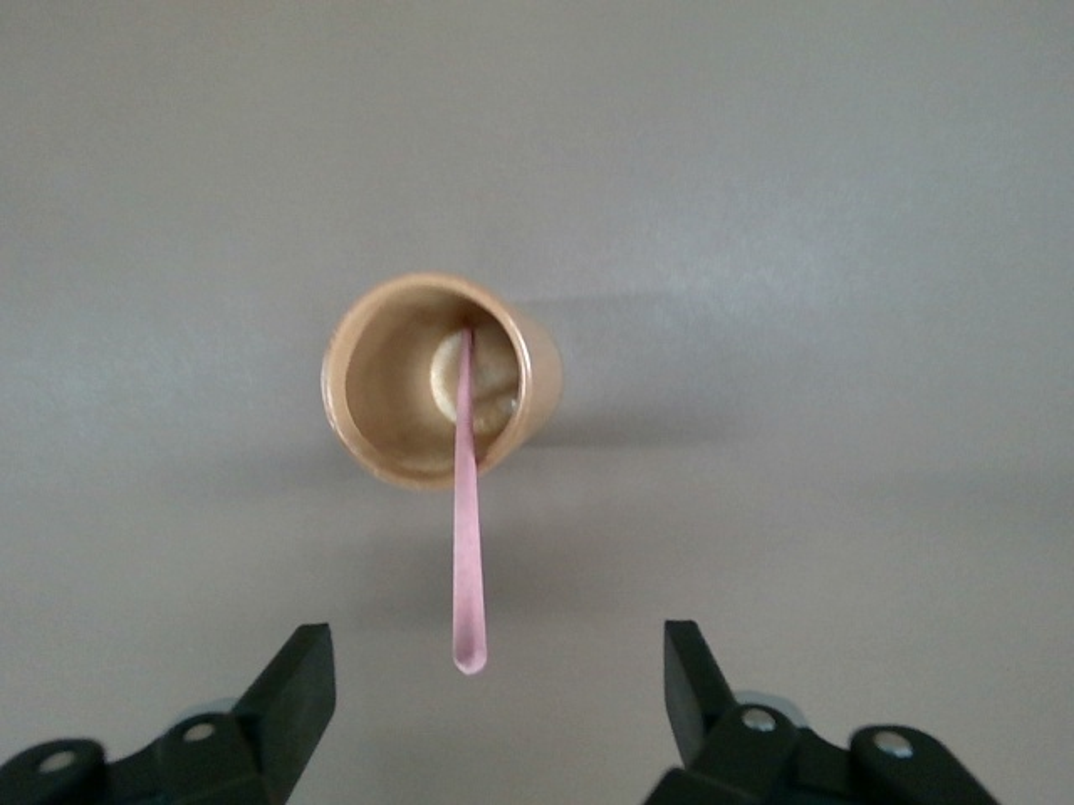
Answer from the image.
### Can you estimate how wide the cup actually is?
~8.3 cm

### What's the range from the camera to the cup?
~31.5 cm

